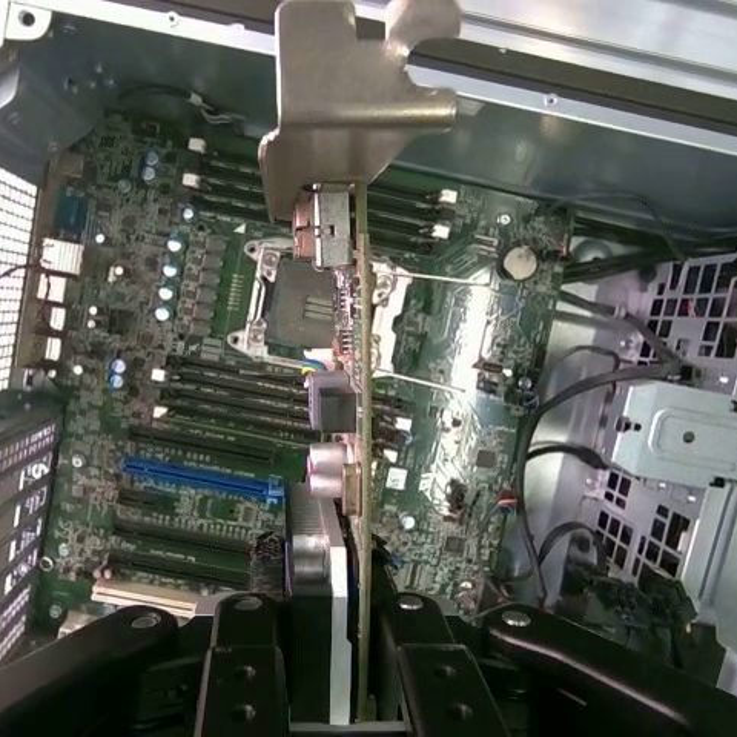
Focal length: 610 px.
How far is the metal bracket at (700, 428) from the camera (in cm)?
29.9
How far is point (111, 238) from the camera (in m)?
0.36
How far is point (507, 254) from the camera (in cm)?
36.2
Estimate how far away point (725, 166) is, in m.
0.23
